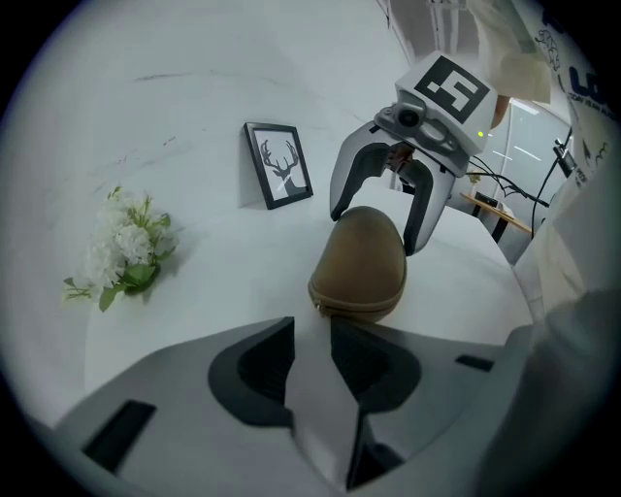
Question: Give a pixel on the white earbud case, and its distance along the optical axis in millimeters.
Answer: I don't see any white earbud case in this image.

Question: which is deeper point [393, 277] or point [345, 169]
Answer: Looks like point [345, 169].

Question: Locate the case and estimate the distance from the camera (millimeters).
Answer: [361, 262], 102 mm

